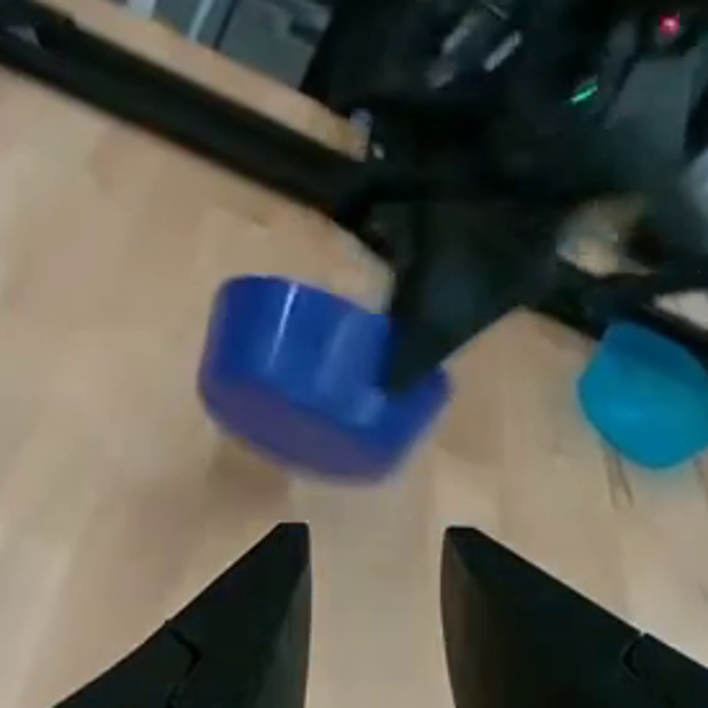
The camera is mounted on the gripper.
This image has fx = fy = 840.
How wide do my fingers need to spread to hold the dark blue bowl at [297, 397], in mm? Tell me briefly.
For the dark blue bowl at [297, 397], the width is 97 mm.
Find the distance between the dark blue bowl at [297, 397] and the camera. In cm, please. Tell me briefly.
The range from the camera to the dark blue bowl at [297, 397] is 32.6 cm.
